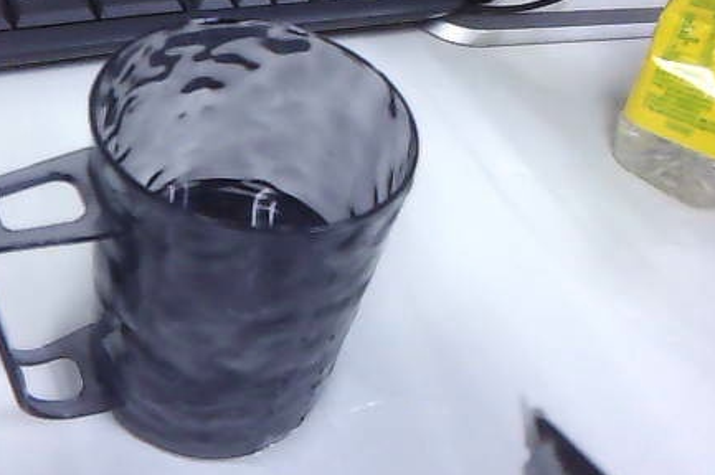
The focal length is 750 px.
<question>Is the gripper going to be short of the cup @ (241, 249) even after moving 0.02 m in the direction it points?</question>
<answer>Yes.</answer>
